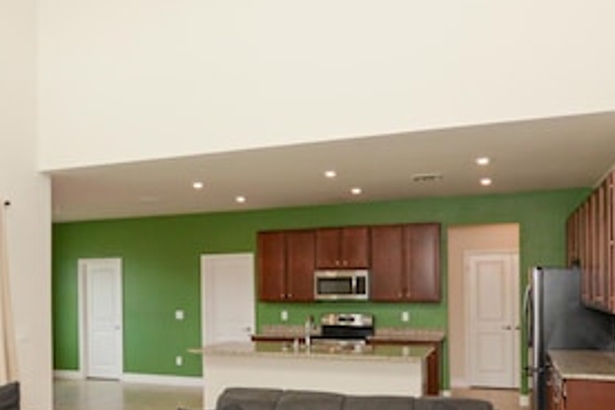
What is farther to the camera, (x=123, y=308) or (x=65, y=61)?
(x=123, y=308)

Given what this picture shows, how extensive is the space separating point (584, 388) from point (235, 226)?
6.03 metres

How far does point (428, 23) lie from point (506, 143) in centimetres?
126

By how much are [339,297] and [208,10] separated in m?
4.55

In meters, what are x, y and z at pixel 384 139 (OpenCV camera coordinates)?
(0.57, -0.48, 5.37)

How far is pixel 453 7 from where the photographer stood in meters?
5.16

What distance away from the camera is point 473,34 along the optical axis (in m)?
5.11

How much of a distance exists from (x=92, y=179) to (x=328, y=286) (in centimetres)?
374

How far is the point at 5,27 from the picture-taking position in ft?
19.0

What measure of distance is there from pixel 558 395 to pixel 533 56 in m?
2.63

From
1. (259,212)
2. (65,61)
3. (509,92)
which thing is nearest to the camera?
(509,92)

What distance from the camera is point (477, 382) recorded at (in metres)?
9.42

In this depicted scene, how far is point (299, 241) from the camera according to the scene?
9.30 meters

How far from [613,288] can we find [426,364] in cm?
219

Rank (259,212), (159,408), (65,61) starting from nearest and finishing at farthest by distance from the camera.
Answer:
(65,61) → (159,408) → (259,212)

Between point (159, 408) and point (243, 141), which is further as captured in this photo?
point (159, 408)

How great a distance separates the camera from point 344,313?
916 cm

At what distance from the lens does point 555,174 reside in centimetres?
752

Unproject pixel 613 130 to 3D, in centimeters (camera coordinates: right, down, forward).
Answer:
(227, -51, 545)

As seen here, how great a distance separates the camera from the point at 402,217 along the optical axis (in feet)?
29.8

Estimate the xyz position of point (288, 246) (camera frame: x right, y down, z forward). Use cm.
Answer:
(-31, 62, 934)

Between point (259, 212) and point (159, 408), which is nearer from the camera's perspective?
point (159, 408)

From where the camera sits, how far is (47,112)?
6.09 metres
